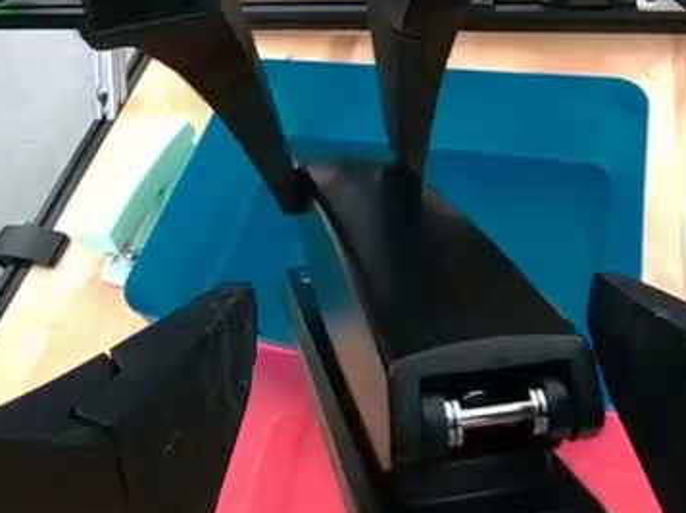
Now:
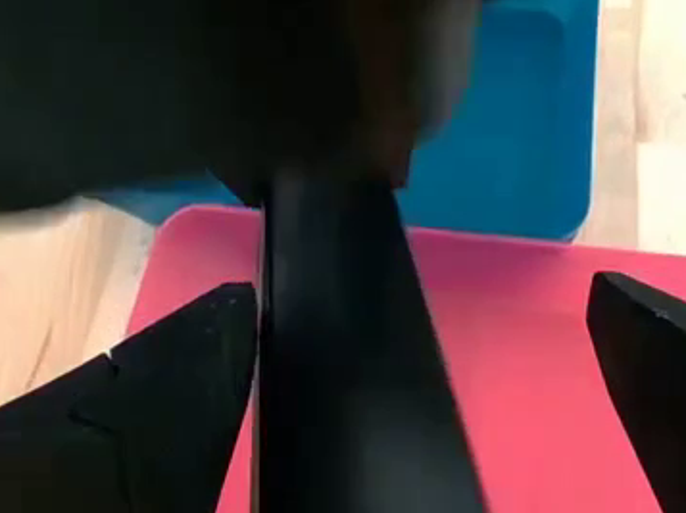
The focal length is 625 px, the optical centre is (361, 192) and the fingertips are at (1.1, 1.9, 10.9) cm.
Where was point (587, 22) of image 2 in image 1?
[634, 176]
